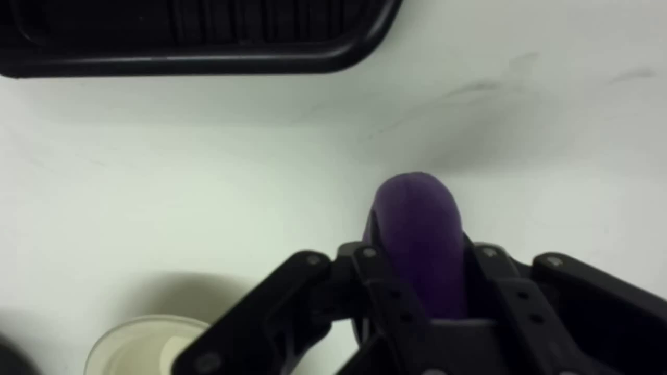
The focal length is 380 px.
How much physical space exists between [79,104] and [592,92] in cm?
28.4

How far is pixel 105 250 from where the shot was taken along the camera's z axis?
269 mm

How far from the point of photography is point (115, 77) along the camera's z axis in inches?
8.81

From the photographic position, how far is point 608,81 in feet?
0.592

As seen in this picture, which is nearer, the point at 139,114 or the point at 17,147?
the point at 139,114

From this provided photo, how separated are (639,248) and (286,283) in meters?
0.201

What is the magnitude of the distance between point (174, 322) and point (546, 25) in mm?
262

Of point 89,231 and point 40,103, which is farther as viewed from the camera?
point 89,231

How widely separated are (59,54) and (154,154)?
0.228 feet

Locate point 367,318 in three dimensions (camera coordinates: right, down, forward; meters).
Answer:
(0.009, 0.035, 0.103)

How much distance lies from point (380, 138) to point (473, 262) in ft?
0.325

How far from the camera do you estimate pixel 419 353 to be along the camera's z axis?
75 mm

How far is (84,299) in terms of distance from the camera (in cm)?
28.8

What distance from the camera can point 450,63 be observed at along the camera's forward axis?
0.190 m

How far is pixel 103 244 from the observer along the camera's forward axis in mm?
267

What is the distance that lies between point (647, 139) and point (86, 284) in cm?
36.1

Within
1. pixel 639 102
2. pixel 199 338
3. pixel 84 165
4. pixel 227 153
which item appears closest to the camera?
pixel 199 338

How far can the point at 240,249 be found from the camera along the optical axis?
24.9cm

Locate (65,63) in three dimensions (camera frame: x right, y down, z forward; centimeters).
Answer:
(-14.2, -6.6, 20.1)

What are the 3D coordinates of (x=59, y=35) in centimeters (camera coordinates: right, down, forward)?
(-16.1, -9.0, 22.3)

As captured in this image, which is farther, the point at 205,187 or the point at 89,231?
the point at 89,231

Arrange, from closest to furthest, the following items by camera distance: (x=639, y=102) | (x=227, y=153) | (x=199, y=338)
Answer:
(x=199, y=338) → (x=639, y=102) → (x=227, y=153)

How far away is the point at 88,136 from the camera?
24.0 centimetres
